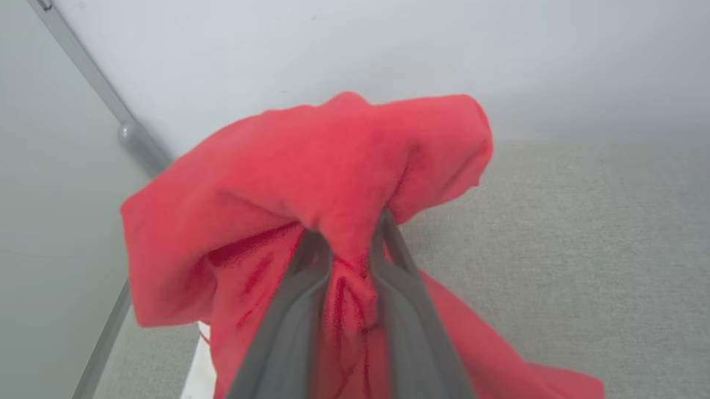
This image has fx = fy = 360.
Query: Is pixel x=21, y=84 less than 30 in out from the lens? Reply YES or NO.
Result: YES
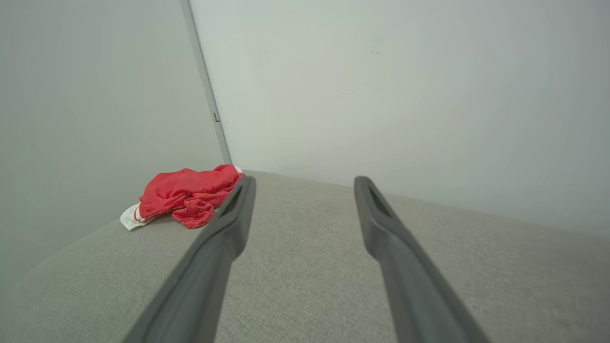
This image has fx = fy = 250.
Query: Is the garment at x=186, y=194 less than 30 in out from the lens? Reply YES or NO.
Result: YES
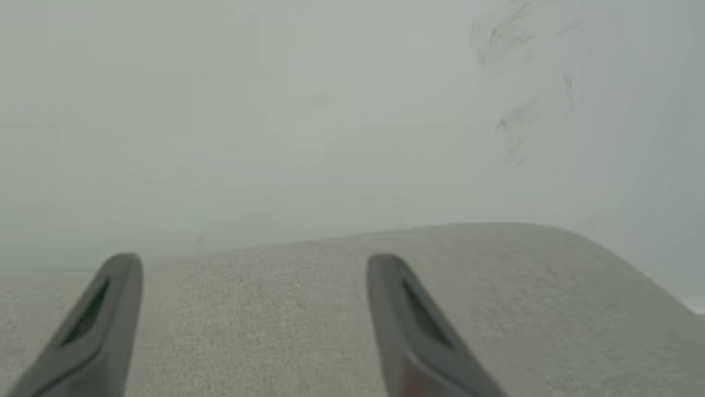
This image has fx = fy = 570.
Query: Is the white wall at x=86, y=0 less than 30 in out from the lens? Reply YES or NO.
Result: YES
